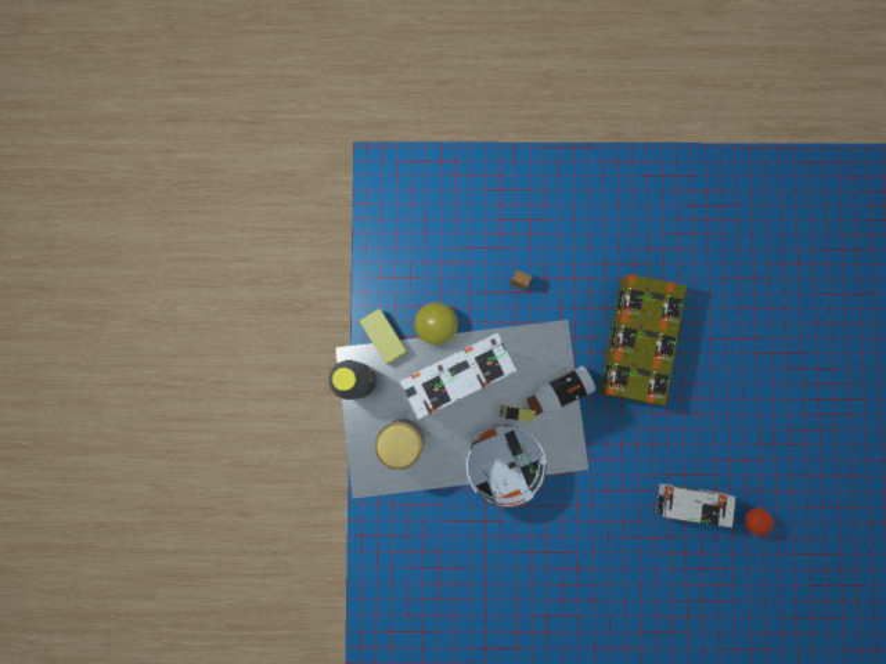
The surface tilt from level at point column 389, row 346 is 0 deg.
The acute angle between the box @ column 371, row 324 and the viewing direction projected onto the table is 30 deg.
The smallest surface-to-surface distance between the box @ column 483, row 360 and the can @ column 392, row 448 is 1.9 cm.
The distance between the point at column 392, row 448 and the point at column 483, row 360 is 20.3 cm.
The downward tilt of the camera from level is 85 deg.
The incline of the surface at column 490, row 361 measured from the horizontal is 0 deg.
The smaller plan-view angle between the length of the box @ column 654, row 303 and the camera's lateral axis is 78 deg.
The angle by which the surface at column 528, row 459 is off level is 0 deg.
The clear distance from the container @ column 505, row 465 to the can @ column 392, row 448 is 6.7 cm.
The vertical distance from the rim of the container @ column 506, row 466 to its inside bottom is 6.2 cm.
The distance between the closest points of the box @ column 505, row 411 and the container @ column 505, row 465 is 1.1 cm.
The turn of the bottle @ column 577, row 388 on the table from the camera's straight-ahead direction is 65 deg.
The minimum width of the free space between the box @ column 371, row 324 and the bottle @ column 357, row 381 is 2.4 cm.
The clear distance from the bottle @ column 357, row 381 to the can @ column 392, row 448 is 5.6 cm.
